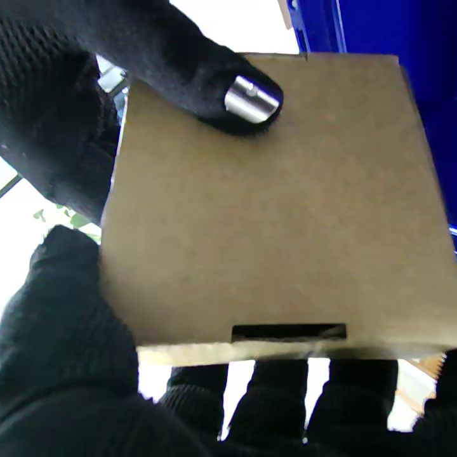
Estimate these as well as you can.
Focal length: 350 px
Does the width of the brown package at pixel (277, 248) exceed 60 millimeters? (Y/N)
Y
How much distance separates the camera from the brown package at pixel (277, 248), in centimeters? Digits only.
9.0
